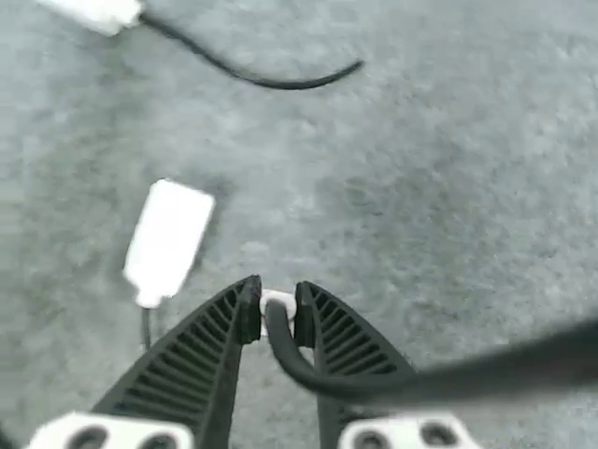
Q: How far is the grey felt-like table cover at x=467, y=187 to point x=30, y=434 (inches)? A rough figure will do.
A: 10 in
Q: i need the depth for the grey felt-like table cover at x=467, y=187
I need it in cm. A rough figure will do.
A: 22 cm
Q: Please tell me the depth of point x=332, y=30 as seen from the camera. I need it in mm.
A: 233 mm
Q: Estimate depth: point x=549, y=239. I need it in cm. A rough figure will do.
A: 22 cm
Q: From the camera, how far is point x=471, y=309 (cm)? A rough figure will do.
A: 22 cm
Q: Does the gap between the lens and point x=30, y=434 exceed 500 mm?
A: no
